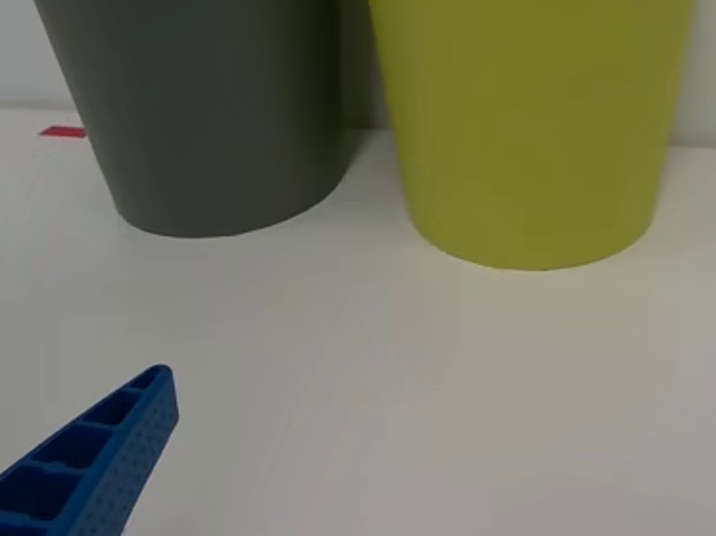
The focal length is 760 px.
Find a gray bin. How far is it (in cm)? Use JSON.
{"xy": [196, 20], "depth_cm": 39.3}
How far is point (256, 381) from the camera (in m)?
0.352
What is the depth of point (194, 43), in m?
0.399
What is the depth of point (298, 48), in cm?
44.0
